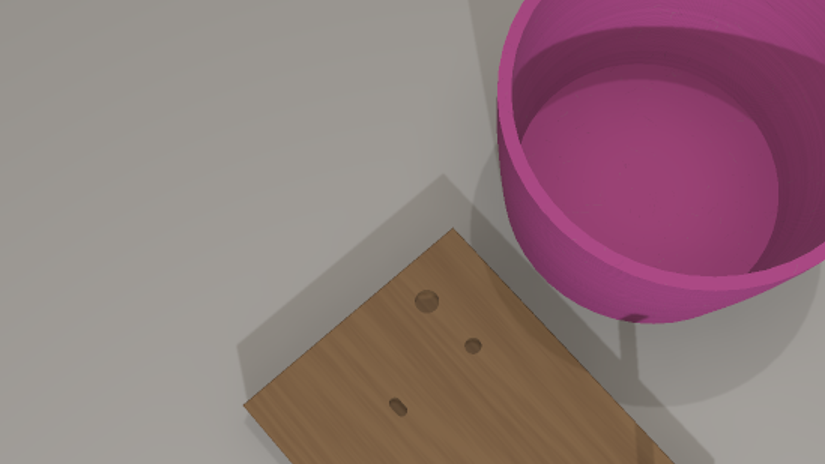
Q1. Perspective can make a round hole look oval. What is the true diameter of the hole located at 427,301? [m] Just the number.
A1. 0.01

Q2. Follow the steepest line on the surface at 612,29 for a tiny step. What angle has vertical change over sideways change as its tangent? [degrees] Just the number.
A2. 83

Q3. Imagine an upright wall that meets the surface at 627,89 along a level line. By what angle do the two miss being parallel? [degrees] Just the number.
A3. 90

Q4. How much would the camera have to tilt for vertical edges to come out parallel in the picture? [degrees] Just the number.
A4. 71

